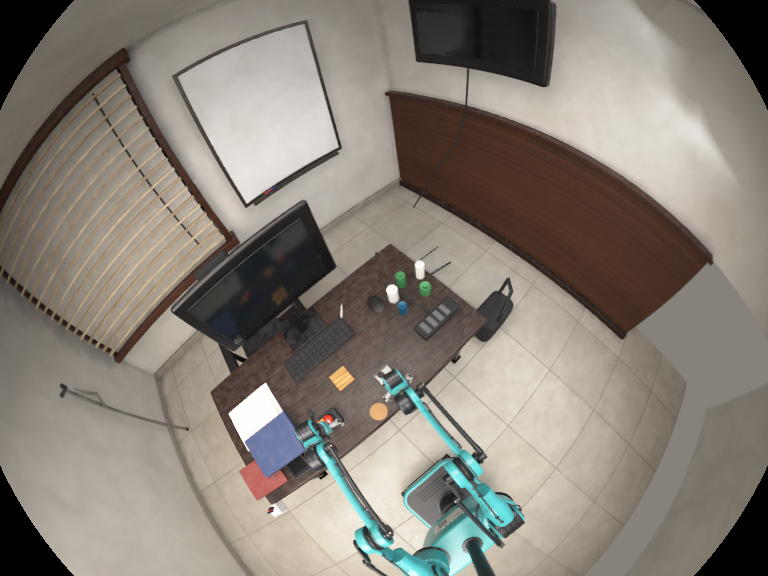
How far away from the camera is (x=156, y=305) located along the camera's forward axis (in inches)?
68.53

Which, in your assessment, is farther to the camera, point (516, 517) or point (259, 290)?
point (259, 290)

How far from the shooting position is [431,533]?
77.0 cm

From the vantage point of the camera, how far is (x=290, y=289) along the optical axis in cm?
115.5

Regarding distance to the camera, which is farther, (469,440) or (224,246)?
(224,246)

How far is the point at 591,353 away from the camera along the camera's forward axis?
5.713 feet

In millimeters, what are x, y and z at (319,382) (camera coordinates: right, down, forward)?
(-346, 507, 1276)

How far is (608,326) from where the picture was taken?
5.919ft

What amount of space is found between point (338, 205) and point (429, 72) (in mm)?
1780

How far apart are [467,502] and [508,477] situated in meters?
0.877

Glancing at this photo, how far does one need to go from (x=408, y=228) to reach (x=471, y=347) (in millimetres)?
1483

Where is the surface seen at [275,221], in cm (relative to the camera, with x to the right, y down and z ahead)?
(-41.8, -25.6, 89.9)

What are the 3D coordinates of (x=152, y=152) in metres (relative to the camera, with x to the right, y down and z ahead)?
(-1.637, -0.958, 1.084)

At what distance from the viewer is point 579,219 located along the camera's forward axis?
62.37 inches

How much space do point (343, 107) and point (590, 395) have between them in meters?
3.500

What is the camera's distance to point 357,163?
2628 mm

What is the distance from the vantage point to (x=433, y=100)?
186.9cm

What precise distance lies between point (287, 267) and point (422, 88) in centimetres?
218.2

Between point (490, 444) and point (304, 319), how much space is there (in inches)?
63.93

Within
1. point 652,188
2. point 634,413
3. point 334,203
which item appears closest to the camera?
point 652,188

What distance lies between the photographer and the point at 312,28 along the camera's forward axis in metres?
1.272

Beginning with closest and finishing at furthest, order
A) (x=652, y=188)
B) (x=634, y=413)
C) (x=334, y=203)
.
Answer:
(x=652, y=188)
(x=634, y=413)
(x=334, y=203)

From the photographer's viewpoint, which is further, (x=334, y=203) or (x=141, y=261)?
(x=334, y=203)
